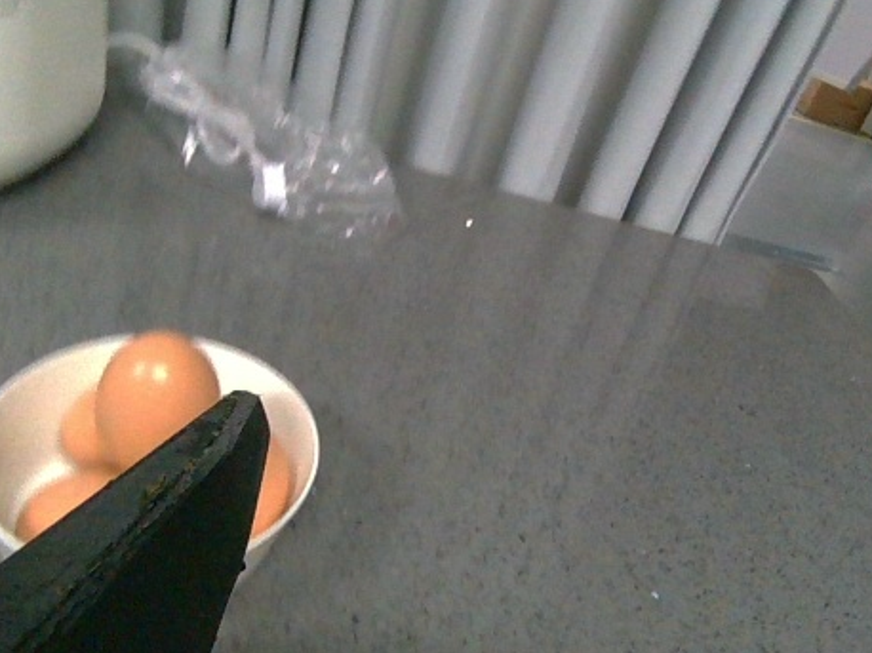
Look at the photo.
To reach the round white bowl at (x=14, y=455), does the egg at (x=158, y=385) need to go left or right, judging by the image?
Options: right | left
left
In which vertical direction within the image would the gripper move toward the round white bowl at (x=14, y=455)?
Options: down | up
down
